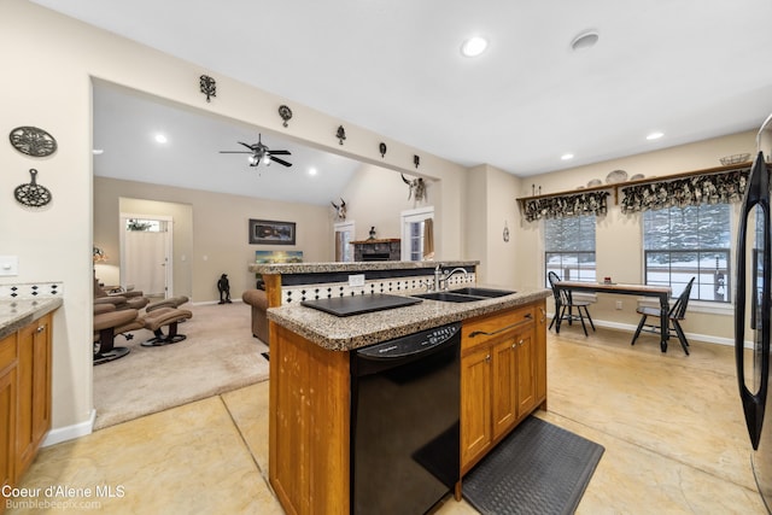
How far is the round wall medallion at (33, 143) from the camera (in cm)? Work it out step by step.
Edges: (8, 135), (57, 149)
True size ≈ 31.4 cm
Size in the image = √((57 - 8)² + (149 - 135)²) = 51 px
Focal length ≈ 290 px
Distance = focal length · true size / size in the image = 290 · 31.4 / 51 = 178.5 cm
